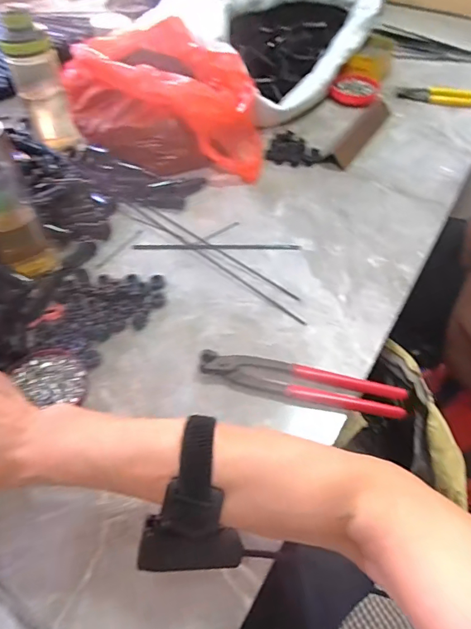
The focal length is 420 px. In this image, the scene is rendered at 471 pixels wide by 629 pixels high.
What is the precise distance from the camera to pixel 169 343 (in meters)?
0.45

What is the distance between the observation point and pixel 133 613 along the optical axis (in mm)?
306

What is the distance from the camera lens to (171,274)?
510 mm

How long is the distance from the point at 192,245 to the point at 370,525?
39.4 cm

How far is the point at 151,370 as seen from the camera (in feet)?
1.41

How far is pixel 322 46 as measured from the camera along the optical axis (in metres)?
0.79

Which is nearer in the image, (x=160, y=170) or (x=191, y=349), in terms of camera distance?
(x=191, y=349)

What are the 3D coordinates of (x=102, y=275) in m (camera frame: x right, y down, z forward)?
(-0.160, -0.047, 0.502)

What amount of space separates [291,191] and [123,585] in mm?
519

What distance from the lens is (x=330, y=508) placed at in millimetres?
241

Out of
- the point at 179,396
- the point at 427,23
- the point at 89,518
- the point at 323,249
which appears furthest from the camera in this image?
the point at 427,23

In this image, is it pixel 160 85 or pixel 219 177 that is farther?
pixel 219 177

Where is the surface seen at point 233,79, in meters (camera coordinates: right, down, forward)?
(-0.003, -0.363, 0.644)

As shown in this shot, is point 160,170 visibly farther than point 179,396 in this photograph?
Yes

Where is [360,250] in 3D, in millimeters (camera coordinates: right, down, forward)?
(162, -83, 542)

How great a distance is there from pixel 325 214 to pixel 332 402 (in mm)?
296

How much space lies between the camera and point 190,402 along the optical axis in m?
0.40

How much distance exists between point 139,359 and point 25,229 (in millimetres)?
199

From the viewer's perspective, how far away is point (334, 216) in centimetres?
58.3

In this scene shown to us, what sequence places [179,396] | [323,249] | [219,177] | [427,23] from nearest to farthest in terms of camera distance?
[179,396] < [323,249] < [219,177] < [427,23]

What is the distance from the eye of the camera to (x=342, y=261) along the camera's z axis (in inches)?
20.82

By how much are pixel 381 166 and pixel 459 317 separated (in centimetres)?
27.7

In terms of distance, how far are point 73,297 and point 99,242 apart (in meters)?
0.10
